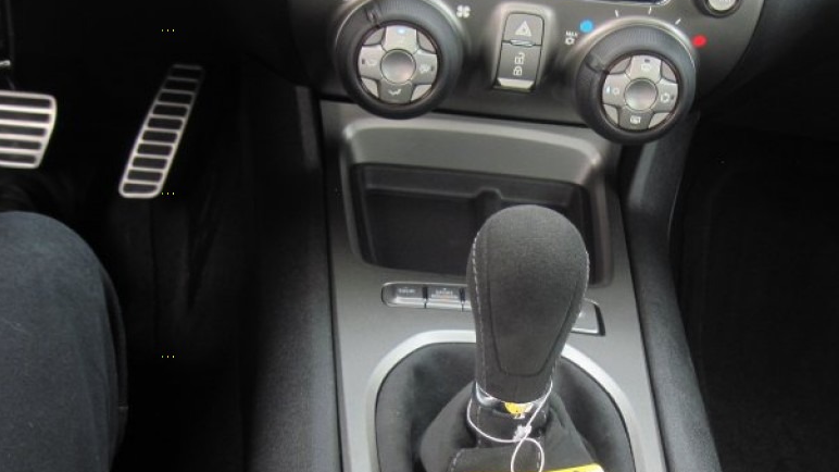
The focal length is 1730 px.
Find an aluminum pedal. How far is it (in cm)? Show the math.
Position in the image: (162, 133)
Opposite edges: (134, 198), (190, 65)
Apparent span = sqrt((190 - 134)**2 + (198 - 65)**2) = 144 px
Actual span ~ 12.2 cm
Depth = focal length * actual span / apparent span = 1730 * 12.2 / 144 = 146.6 cm
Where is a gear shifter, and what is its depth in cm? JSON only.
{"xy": [513, 376], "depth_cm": 92.0}
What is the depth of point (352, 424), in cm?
102.1
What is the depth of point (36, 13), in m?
1.402
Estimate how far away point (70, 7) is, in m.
1.413
